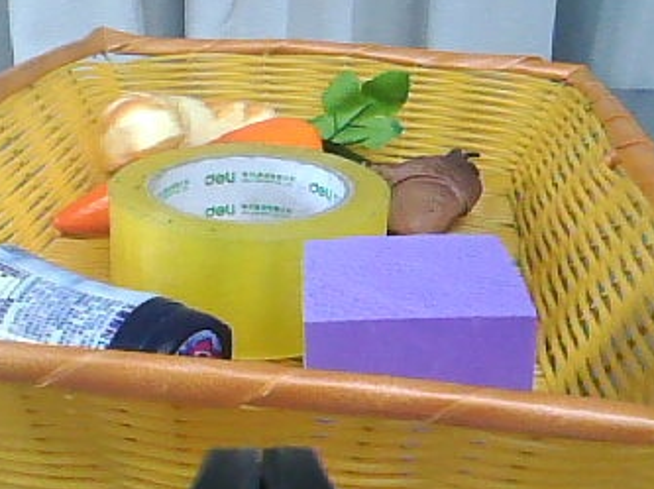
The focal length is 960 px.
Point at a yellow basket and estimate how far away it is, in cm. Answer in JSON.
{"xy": [580, 217], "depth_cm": 40.2}
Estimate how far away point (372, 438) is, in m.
0.222
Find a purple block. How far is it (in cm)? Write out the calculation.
Position in the image: (419, 311)
Edges: (303, 312), (535, 312)
Span in the image = 535 - 303 = 232 px
Real span ≈ 6.1 cm
Depth = focal length × real span / span in the image = 960 × 6.1 / 232 = 25.2 cm
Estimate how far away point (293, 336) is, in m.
0.347
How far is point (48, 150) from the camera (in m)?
0.466
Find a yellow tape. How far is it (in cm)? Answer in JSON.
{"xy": [248, 242], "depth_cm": 32.9}
